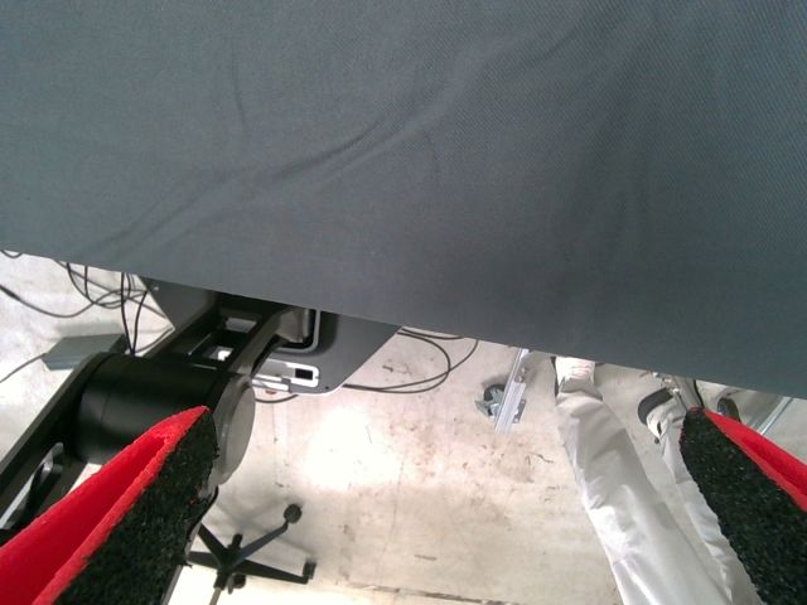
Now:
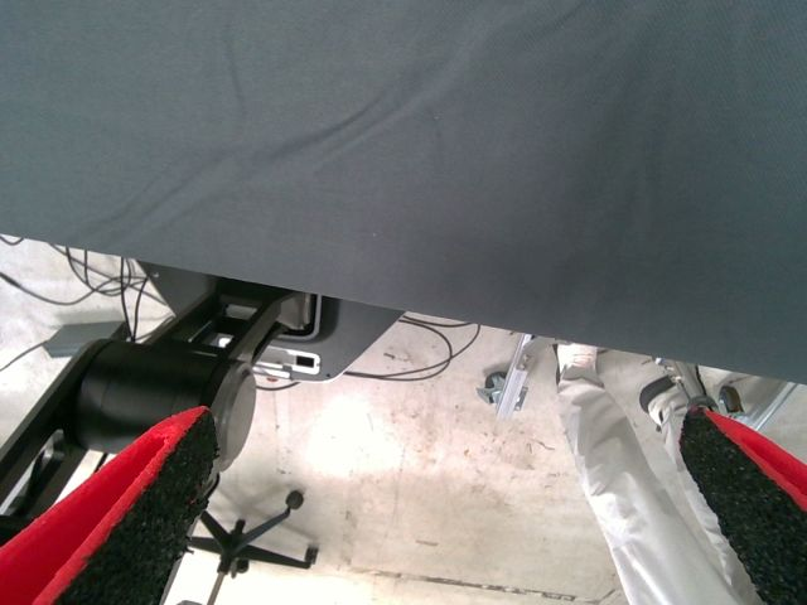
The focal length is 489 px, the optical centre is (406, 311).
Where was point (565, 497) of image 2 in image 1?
[564, 510]
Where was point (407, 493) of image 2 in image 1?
[406, 506]
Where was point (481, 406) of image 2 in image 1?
[479, 418]
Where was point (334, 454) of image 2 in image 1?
[333, 467]
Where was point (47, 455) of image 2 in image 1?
[46, 468]
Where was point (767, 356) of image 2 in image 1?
[756, 369]
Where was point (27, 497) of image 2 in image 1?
[25, 510]
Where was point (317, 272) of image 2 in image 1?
[317, 288]
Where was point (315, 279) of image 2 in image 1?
[316, 294]
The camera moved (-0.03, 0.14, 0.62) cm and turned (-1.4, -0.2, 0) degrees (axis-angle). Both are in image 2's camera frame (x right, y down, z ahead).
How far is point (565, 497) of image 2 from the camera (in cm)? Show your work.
Same point in image 1: (564, 510)
Lens distortion: small
With the camera's turn undone = (564, 510) rotated by (1.4, 0.2, 0) degrees = (564, 496)
Parallax in x = 564 − 565 = -1 px, too small to triangulate
Estimated depth ≈ 172.2 cm
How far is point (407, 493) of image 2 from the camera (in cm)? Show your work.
Same point in image 1: (406, 506)
Lens distortion: small
With the camera's turn undone = (406, 506) rotated by (1.4, 0.2, 0) degrees = (408, 492)
Parallax in x = 408 − 407 = 1 px, too small to triangulate
Estimated depth ≈ 178.2 cm
